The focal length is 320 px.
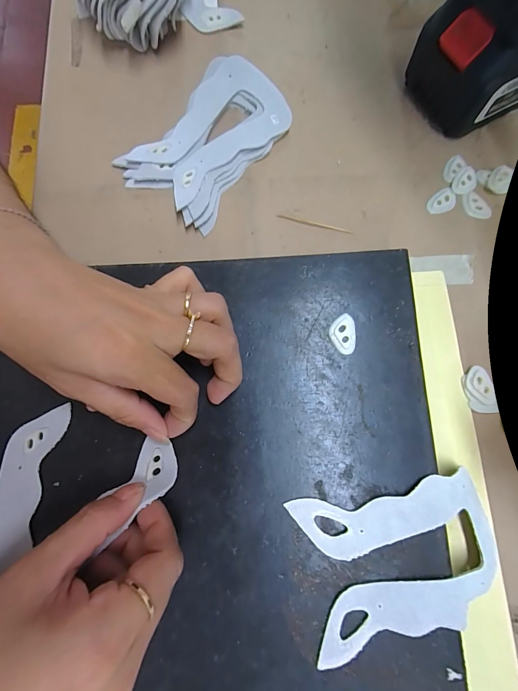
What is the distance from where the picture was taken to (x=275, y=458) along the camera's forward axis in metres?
0.19

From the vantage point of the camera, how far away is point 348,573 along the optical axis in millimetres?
178

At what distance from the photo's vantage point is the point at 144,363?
0.15 metres

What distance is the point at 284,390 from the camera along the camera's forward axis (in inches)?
7.91

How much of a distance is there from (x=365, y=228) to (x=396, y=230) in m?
0.02

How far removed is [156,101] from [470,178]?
0.27m

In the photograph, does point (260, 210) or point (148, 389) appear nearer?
point (148, 389)

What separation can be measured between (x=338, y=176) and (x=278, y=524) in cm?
25.7

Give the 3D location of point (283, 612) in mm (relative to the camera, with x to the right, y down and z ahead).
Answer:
(13, 147, 175)

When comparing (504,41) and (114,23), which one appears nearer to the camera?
(504,41)

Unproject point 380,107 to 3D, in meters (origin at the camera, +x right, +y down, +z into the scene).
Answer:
(0.105, -0.206, 0.275)

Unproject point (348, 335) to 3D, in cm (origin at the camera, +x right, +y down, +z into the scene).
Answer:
(5.8, -0.6, 20.5)

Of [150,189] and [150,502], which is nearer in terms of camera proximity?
[150,502]

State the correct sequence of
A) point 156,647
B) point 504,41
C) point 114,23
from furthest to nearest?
point 114,23
point 504,41
point 156,647

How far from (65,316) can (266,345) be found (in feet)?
0.37

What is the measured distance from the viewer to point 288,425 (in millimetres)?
196

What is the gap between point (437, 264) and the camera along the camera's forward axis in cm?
24.0

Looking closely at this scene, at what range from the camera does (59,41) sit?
27.9 cm

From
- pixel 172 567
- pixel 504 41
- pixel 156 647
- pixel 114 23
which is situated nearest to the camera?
pixel 172 567

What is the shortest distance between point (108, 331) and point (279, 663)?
0.641 ft

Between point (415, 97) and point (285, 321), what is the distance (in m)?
0.23

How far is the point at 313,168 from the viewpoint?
26.0 centimetres

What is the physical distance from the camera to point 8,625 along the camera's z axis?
12.2cm
